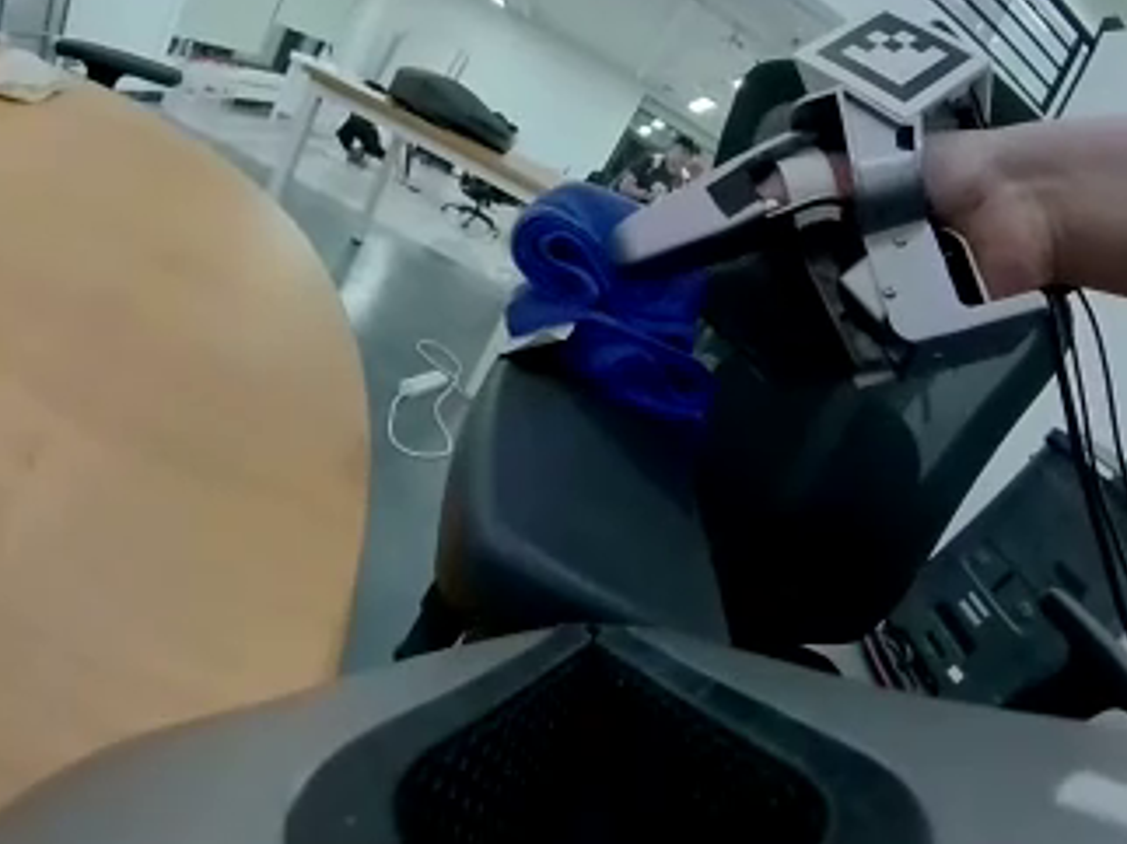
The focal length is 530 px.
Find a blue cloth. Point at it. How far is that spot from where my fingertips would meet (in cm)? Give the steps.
Where the fingertips would meet: pixel (621, 617), depth ≈ 11.0 cm
Blue cloth: pixel (631, 337), depth ≈ 22.9 cm
Ahead = object depth − fingertip depth = 22.9 − 11.0 = 11.9 cm
Right of the fingertips ≈ 1.2 cm
Down from the fingertips ≈ -7.0 cm
Straight-line distance = √(ahead² + right² + down²) = √(11.9² + 1.2² + (-7.0)²) = 13.9 cm
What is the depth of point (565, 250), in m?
0.23
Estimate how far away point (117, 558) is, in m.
0.12
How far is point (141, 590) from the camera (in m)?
0.12
